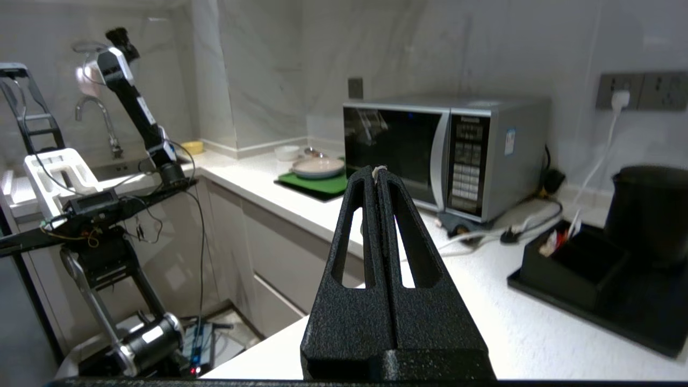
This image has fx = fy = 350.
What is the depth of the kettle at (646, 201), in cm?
64.6
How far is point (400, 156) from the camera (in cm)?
95.5
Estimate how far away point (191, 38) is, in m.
1.668
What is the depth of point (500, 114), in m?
0.761
